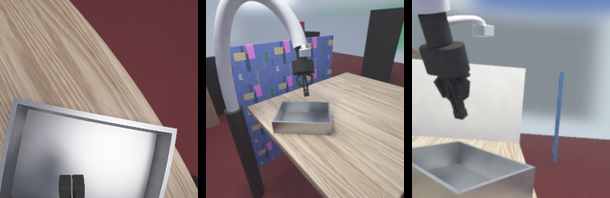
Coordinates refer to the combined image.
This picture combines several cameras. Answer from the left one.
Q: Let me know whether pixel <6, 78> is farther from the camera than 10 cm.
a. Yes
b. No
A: a
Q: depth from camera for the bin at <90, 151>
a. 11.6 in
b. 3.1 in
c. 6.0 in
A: a
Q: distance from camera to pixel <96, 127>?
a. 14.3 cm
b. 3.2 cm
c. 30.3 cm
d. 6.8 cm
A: c
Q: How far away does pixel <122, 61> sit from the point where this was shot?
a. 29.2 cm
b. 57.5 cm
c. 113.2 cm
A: c
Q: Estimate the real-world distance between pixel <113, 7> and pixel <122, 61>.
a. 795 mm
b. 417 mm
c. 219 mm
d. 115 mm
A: b
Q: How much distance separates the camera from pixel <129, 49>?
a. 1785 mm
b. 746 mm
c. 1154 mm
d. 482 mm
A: c
